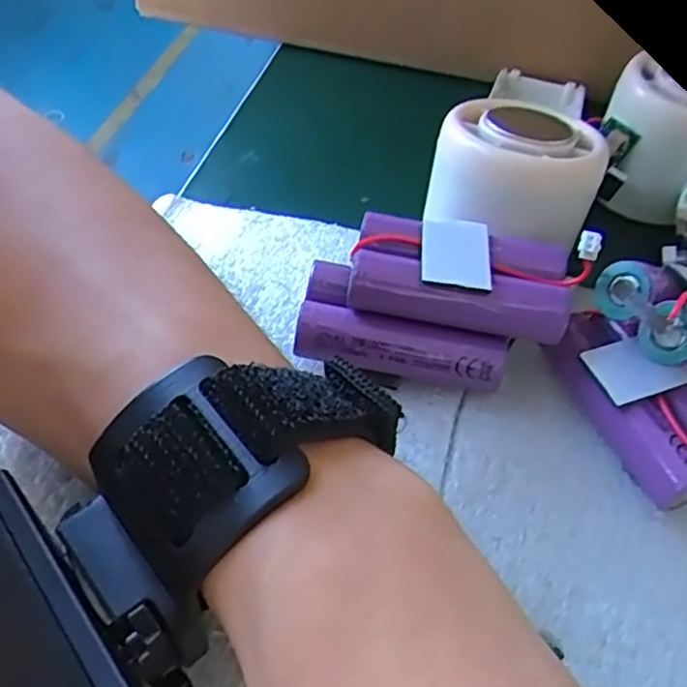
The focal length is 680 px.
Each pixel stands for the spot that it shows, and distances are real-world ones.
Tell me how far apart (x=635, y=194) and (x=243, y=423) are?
231 millimetres

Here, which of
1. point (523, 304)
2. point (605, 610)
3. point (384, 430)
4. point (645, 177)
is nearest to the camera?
point (384, 430)

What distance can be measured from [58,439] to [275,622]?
8.5cm

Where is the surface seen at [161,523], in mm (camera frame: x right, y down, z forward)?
(-33, 33, 124)

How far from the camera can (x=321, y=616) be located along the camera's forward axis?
10.8 cm

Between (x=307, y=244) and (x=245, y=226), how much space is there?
2.8 cm

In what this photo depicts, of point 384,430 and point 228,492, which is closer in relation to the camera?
point 228,492

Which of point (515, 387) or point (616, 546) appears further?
point (515, 387)

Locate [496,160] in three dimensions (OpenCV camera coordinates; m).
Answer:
(0.048, -0.058, 0.216)

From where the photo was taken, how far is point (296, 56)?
1.369 ft

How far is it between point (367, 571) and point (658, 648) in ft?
0.354

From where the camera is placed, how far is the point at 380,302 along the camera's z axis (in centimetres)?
20.8

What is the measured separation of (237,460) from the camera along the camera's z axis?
0.124 meters

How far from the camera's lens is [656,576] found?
18.9 centimetres

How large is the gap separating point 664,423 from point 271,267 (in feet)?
0.465

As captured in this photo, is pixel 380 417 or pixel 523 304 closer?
pixel 380 417

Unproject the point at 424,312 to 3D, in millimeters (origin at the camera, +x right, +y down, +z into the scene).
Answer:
(25, -10, 209)

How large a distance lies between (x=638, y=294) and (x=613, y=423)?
4.1 cm

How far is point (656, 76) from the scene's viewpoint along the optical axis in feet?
0.908

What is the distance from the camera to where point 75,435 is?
0.523 feet

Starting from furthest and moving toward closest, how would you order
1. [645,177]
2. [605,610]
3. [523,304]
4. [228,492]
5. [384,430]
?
1. [645,177]
2. [523,304]
3. [605,610]
4. [384,430]
5. [228,492]

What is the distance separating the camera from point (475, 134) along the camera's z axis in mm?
224

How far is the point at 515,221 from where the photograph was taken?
23.5cm
